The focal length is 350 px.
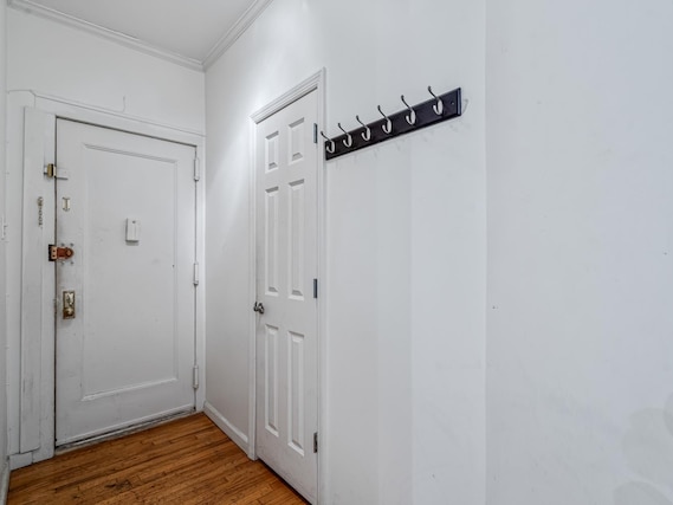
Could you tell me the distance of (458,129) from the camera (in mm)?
1074

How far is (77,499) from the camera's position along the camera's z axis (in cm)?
183

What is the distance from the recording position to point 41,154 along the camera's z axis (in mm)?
2207

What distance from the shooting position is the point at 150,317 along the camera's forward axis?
2.59 metres

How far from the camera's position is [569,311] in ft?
2.75

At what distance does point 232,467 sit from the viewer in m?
2.06

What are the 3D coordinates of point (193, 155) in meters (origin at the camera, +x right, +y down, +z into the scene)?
(-1.12, -0.76, 2.78)

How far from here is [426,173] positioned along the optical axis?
3.86ft

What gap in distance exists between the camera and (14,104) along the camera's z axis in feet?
6.94

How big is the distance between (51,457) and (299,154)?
7.82ft

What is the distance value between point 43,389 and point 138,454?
705mm

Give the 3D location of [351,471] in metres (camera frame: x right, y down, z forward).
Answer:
(0.07, 0.93, 1.47)

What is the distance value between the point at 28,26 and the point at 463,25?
8.49 ft

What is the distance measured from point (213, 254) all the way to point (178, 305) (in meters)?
0.47

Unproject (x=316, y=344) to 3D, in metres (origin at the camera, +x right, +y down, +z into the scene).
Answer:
(-0.09, 0.44, 1.66)

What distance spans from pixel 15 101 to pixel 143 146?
0.67 meters

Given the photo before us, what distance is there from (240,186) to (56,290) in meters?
1.32

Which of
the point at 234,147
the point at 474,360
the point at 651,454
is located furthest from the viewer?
the point at 234,147

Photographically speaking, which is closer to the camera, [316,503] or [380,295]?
[380,295]

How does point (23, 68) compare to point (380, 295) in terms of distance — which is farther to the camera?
point (23, 68)

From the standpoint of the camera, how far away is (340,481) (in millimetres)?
1538

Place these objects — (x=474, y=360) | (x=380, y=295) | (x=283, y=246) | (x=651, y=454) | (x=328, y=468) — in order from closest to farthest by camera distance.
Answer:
(x=651, y=454) → (x=474, y=360) → (x=380, y=295) → (x=328, y=468) → (x=283, y=246)
